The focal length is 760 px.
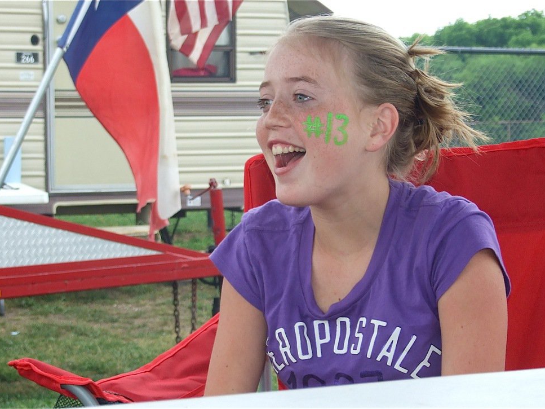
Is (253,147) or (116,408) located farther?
(253,147)

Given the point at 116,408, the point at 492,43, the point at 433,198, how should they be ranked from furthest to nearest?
the point at 492,43
the point at 433,198
the point at 116,408

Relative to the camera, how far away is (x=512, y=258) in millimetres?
1956

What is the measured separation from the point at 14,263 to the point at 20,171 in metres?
3.43

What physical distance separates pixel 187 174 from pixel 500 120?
4.60 metres

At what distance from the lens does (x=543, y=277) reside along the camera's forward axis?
6.12ft

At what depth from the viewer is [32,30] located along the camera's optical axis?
6727 mm

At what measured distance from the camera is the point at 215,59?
7.35 metres

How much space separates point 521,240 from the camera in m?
1.93

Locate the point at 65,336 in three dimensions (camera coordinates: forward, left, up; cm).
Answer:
(508, 138, -87)

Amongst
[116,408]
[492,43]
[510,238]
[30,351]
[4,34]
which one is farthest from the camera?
[492,43]

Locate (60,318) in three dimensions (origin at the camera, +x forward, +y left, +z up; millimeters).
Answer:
(5659, 1564, -840)

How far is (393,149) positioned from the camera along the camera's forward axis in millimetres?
1634

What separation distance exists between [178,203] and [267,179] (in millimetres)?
2299

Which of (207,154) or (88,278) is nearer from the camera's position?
(88,278)

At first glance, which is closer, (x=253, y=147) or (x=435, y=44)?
(x=435, y=44)

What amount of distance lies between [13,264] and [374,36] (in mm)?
2427

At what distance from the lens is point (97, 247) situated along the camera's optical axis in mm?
3606

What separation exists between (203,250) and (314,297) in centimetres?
669

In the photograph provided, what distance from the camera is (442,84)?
1.64 m

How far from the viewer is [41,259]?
11.5 feet

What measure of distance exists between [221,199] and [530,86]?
5959 millimetres

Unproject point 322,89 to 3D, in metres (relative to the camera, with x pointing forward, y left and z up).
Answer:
(1.52, -0.10, 0.23)
